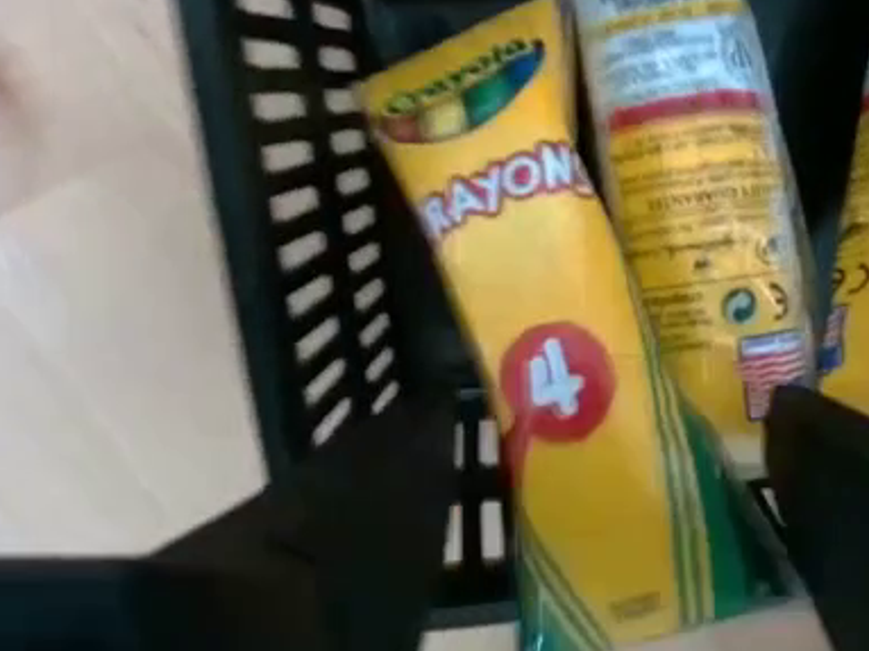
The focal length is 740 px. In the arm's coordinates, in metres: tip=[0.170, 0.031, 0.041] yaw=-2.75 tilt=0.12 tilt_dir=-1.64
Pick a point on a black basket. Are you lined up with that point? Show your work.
Black basket: pixel (262, 166)
Where the gripper would land: (608, 407)
Error right in the picture ≈ -0.044 m
Error up in the picture ≈ 0.037 m
Picture right, in the arm's axes = (cos(yaw), sin(yaw)) = (cos(-2.75), sin(-2.75)) = (-0.924, -0.382)
Picture up, in the arm's axes = (-sin(yaw), cos(yaw)) = (0.382, -0.924)
Move = error right × picture right + error up × picture up = -0.044 × (-0.924, -0.382) + 0.037 × (0.382, -0.924) = (0.055, -0.017) m
New position = tip + move = (0.170, 0.031) + (0.055, -0.017) = (0.225, 0.014) m
Length of the move = √(0.055² + (-0.017)²) = 0.058 m
Lined up (within 0.02 m)? 0.058 ≥ 0.02, so no
